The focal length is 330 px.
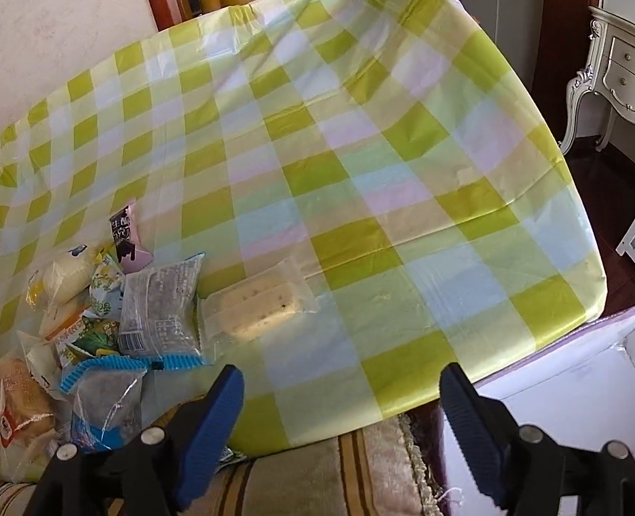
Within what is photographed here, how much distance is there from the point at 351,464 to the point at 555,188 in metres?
0.256

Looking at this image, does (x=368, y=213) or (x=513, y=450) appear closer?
(x=513, y=450)

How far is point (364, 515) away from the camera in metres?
0.121

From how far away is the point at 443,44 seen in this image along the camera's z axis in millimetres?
270

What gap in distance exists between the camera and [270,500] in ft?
0.428

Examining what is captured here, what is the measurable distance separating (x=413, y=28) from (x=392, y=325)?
1.063 feet

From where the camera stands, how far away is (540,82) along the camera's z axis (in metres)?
1.157

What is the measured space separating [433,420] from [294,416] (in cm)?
9.0

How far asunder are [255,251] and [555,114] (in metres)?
1.622

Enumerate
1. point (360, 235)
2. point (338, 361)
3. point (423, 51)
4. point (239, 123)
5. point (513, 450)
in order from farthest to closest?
point (239, 123) → point (423, 51) → point (360, 235) → point (338, 361) → point (513, 450)

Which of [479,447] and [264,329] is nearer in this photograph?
[479,447]

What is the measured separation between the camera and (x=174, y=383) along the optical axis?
0.666 feet

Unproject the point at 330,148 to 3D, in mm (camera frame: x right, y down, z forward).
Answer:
(13, -116, 336)

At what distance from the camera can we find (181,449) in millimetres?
67

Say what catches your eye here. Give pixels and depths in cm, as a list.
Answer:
- pale cracker pack (254, 309): 21.0 cm

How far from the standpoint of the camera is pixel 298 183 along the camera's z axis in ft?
1.020

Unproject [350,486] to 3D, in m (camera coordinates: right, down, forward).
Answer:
(0.015, 0.117, 0.139)

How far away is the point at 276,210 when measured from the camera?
29.3 cm
